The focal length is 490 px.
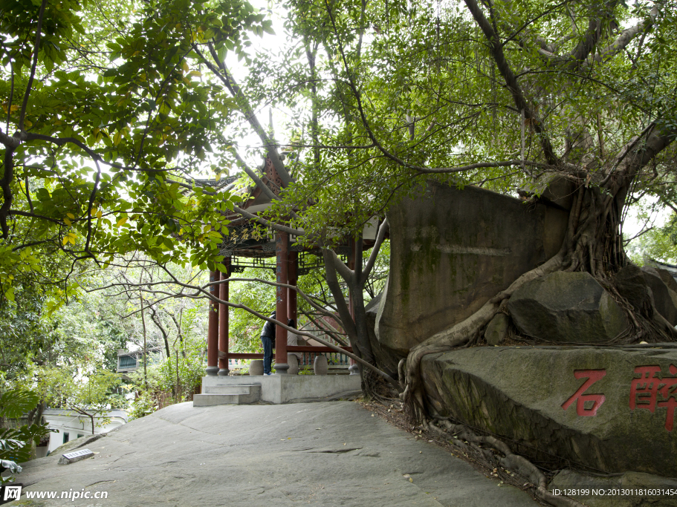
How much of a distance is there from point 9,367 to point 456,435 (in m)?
11.3

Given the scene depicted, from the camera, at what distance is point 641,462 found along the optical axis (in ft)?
12.4

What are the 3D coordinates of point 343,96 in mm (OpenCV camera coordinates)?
(57, -1732, 5423)

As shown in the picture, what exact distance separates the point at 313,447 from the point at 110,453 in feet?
10.2

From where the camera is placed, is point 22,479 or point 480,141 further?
point 480,141

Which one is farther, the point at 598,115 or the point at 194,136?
the point at 598,115

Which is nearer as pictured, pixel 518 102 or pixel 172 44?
pixel 172 44

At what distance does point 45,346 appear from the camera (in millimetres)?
12867

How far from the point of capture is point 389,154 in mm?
5200

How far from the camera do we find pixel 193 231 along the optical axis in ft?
11.7

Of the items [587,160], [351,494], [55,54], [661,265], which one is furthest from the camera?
[661,265]

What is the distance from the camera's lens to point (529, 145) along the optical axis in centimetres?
581

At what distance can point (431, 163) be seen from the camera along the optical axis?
6.02 meters

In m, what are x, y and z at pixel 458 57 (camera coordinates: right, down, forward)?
(1.48, -2.43, 6.13)

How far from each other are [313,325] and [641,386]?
421 inches

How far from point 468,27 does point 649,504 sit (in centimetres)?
484

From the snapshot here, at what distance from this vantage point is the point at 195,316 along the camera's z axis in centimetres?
1595

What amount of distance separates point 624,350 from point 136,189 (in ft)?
13.8

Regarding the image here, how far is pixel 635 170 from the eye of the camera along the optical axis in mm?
6198

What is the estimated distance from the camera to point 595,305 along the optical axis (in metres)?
5.47

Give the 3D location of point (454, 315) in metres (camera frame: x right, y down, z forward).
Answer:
(1.49, 0.80, 6.37)

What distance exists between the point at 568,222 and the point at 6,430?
7.84 m

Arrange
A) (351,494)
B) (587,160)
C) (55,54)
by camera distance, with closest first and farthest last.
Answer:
(55,54) < (351,494) < (587,160)
